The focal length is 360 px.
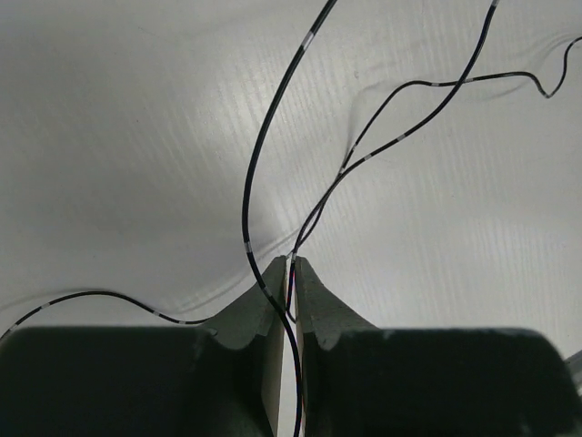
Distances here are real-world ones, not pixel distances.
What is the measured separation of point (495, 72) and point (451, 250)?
95 mm

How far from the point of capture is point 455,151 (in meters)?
0.183

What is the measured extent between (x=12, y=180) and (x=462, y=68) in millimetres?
198

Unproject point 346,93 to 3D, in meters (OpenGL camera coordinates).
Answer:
(0.023, 0.058, -0.157)

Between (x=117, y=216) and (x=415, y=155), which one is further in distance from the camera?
(x=415, y=155)

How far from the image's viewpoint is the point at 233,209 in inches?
6.25

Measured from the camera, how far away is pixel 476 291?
22.0 centimetres

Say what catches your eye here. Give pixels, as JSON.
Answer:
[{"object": "black cable", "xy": [263, 134]}]

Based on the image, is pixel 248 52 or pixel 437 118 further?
pixel 437 118

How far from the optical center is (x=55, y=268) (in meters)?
0.144

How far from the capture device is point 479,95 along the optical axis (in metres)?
0.177

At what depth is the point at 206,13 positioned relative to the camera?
132 mm

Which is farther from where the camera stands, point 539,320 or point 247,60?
point 539,320

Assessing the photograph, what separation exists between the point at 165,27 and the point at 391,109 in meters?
0.101

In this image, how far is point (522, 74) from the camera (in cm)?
18.0

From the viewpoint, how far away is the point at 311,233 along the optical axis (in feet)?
0.570

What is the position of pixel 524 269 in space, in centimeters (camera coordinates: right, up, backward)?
(14.8, -2.9, -22.7)

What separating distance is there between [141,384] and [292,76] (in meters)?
0.140
